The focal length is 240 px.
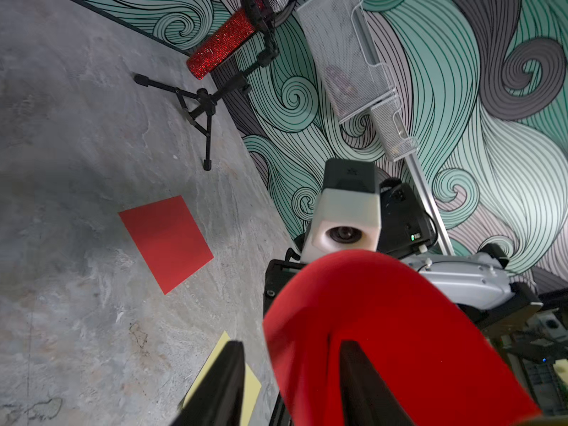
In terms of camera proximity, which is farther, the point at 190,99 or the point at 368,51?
the point at 368,51

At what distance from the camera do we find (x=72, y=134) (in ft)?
1.024

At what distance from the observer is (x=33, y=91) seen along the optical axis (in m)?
0.293

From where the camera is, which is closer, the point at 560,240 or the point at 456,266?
the point at 456,266

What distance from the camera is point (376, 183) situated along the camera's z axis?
138 mm

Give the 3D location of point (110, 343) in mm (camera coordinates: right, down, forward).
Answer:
(-185, 130, 259)

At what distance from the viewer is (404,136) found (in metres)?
0.614

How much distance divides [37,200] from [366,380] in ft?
1.119

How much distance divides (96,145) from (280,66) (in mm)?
566

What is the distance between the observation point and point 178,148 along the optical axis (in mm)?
474

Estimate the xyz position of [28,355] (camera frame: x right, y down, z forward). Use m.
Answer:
(-0.216, 0.113, 0.206)

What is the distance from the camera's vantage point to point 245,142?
81.3cm

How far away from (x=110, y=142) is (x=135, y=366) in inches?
11.11

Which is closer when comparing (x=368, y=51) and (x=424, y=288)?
(x=424, y=288)

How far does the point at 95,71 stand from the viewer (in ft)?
1.245

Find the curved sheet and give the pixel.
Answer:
(379, 313)

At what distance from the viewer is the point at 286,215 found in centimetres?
84.7
